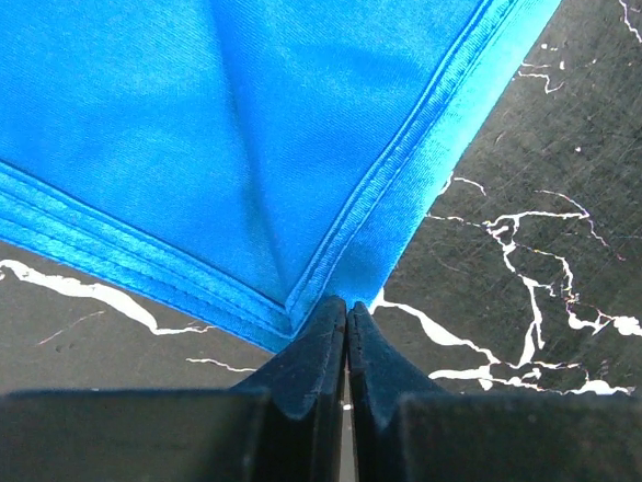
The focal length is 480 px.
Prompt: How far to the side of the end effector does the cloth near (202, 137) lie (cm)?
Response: 4.1 centimetres to the left

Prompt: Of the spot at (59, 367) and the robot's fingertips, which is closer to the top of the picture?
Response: the robot's fingertips

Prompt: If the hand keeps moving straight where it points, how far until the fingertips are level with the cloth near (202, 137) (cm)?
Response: 2.9 centimetres

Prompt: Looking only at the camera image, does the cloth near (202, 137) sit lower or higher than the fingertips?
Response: higher

